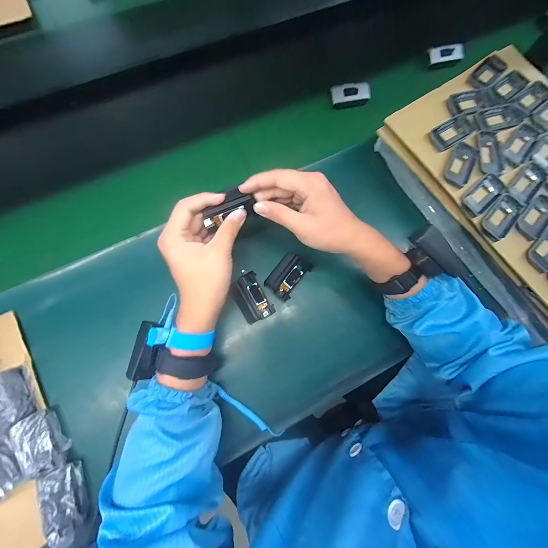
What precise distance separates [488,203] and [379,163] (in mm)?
175

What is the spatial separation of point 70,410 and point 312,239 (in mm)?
404

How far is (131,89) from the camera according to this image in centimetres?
69.3

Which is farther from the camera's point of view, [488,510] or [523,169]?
[523,169]

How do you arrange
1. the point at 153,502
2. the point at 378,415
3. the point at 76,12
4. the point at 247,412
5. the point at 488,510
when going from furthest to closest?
the point at 76,12, the point at 378,415, the point at 247,412, the point at 153,502, the point at 488,510

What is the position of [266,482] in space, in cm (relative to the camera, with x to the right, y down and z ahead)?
(-1.3, 35.0, 43.4)

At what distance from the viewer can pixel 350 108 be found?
0.504 m

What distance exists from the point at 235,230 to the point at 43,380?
344 mm

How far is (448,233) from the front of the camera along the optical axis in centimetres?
43.0

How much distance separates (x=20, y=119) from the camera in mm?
533

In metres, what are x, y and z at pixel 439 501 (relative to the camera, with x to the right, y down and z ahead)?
(0.129, 0.177, 0.201)

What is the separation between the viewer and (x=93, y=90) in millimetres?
634

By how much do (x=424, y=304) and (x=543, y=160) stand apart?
12.46 inches

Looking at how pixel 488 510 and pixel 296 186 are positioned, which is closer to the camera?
pixel 488 510

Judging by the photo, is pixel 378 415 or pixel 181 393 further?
pixel 378 415

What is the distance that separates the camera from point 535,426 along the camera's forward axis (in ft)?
0.743

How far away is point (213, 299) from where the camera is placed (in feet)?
1.008

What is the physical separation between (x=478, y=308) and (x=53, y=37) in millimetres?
1002

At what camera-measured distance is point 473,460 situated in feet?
0.735

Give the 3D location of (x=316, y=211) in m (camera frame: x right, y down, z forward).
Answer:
(0.050, -0.073, 0.304)

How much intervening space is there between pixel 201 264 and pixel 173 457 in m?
0.212

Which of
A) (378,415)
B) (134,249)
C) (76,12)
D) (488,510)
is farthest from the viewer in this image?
(76,12)

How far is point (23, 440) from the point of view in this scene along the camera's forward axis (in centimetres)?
32.0
